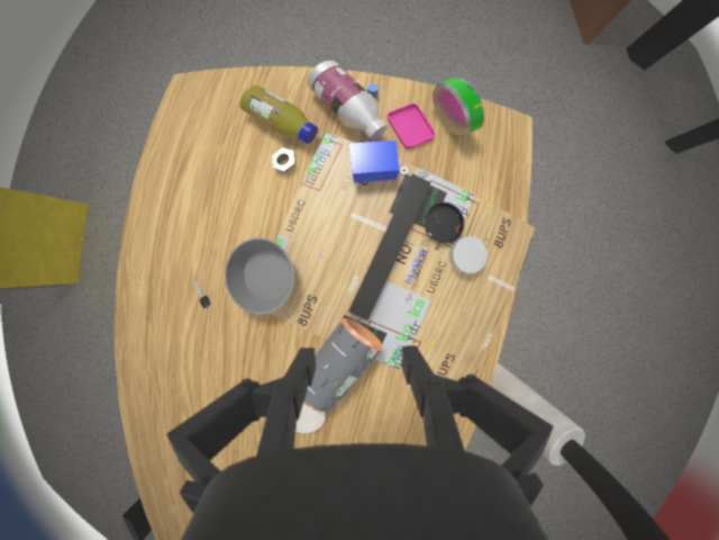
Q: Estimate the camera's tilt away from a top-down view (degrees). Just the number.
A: 2
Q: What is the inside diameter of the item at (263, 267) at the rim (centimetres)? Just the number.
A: 10
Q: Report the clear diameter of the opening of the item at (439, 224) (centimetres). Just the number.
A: 5
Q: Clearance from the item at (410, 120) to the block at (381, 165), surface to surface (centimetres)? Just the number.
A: 2
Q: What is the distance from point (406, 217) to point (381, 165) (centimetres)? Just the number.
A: 8
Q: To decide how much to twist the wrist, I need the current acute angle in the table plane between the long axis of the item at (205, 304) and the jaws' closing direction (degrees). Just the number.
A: 62
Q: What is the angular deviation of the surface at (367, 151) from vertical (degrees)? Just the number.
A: 90
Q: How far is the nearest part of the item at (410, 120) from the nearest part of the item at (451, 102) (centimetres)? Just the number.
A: 2
